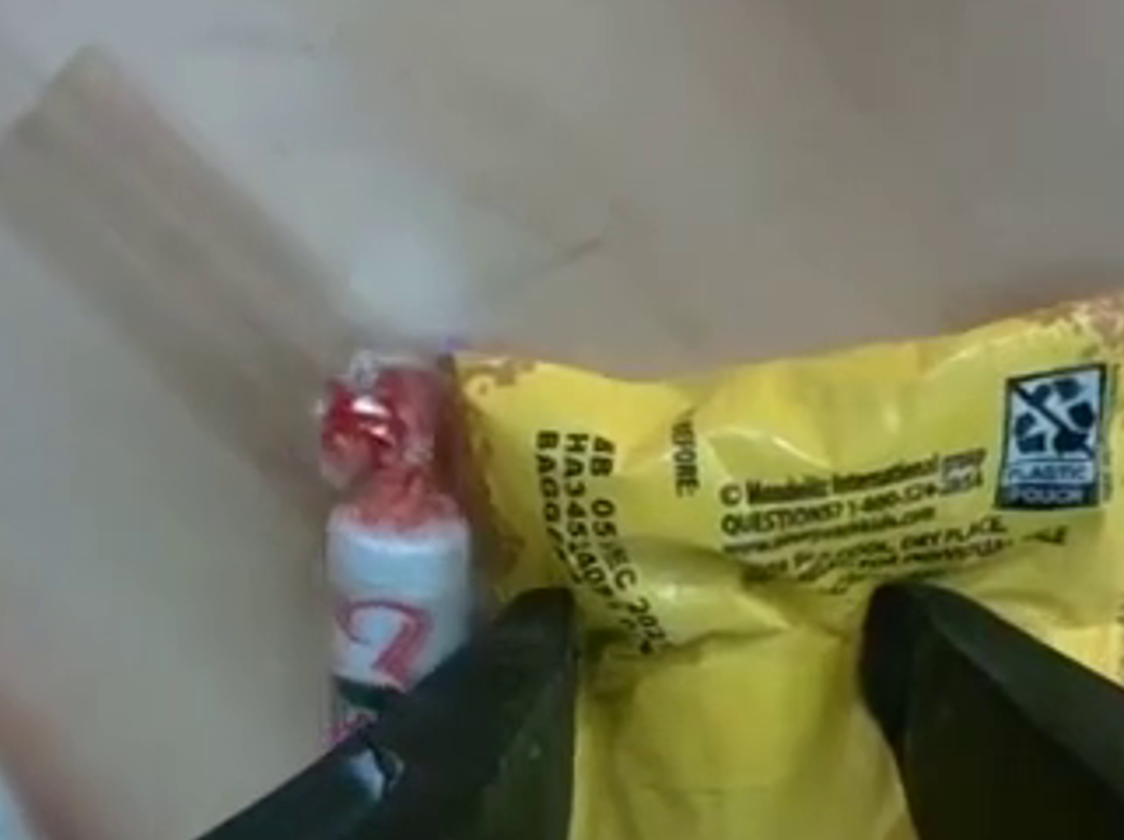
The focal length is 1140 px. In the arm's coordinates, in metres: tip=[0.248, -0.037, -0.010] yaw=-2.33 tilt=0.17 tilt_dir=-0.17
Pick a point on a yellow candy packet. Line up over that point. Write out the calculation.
Yellow candy packet: pixel (964, 460)
Where the gripper would land: (763, 652)
Offset right in the image ≈ 0.016 m
Offset up in the image ≈ 0.021 m
Image right, in the arm's axes = (cos(yaw), sin(yaw)) = (cos(-2.33), sin(-2.33)) = (-0.688, -0.725)
Image up, in the arm's axes = (-sin(yaw), cos(yaw)) = (0.725, -0.688)
Move = offset right · image right + offset up · image up = 0.016 · (-0.688, -0.725) + 0.021 · (0.725, -0.688) = (0.004, -0.026) m
New position = tip + move = (0.248, -0.037) + (0.004, -0.026) = (0.252, -0.063) m
Distance to move = √(0.004² + (-0.026)²) = 0.026 m
Lined up to begin with (within 0.02 m)? 0.026 ≥ 0.02, so no
